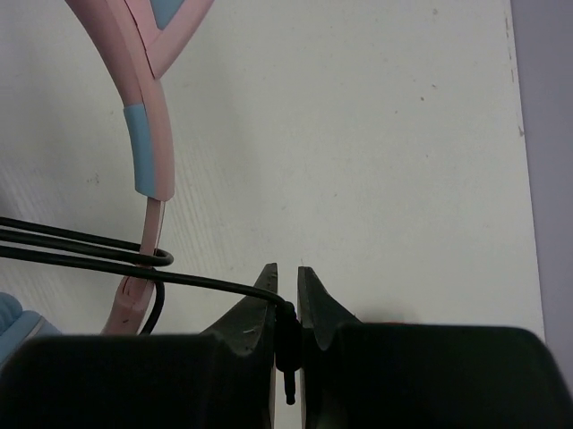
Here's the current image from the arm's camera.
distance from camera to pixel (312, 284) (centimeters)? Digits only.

11.9

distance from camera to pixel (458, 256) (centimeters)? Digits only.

49.3

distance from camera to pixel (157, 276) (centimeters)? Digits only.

10.2

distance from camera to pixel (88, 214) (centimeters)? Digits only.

27.6

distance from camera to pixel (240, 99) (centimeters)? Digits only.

32.5

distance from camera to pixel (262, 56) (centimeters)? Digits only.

33.2

